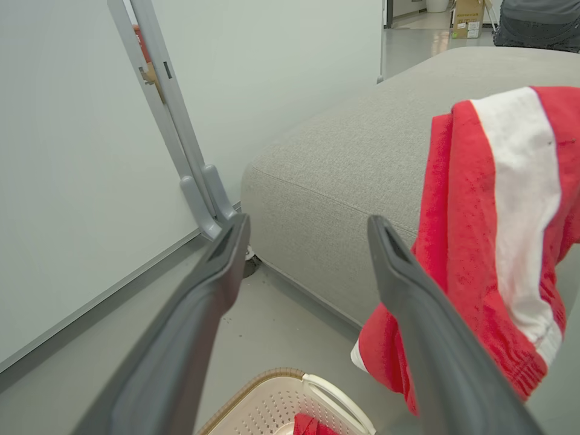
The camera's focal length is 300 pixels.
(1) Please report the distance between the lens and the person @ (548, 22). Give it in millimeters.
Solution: 1343
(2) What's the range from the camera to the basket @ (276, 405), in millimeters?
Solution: 460
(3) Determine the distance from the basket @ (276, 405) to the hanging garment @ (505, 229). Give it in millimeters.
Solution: 445
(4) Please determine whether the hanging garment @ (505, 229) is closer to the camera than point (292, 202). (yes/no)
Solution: yes
